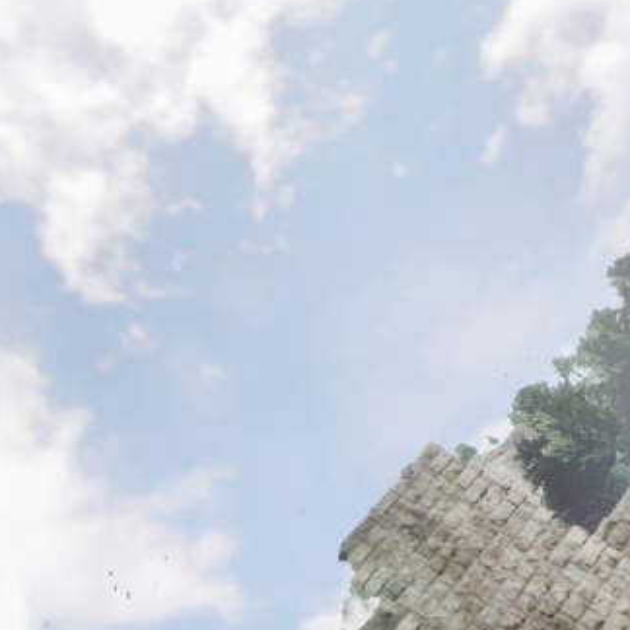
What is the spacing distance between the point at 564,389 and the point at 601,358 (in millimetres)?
32612

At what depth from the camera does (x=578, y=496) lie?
162ft

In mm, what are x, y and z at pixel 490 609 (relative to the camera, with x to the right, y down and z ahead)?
(4116, 6956, 14350)

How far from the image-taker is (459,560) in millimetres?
15291

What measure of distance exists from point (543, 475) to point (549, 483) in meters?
0.76

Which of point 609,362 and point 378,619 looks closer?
point 378,619

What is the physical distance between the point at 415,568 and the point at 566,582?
3.47m

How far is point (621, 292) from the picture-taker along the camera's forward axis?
67518 mm

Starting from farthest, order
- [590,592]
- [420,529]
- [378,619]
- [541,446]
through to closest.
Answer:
1. [541,446]
2. [378,619]
3. [420,529]
4. [590,592]

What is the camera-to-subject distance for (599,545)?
48.8ft

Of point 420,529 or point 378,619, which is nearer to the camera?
point 420,529

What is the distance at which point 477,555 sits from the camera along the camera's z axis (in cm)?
1532

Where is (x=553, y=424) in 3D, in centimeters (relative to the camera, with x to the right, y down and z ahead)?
(1916, 913, 5102)

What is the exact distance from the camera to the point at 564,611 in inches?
552

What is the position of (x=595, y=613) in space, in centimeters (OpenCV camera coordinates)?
(629, 675, 1388)

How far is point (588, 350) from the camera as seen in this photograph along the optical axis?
3151 inches

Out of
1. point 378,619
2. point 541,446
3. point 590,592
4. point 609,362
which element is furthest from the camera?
point 609,362

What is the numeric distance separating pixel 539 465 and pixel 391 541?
4243 cm

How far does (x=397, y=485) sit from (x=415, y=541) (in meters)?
1.70

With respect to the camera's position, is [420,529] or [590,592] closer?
[590,592]

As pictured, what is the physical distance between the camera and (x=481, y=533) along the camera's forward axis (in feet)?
51.4

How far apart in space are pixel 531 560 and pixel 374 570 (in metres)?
3.80

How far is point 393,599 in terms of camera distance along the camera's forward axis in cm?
1495
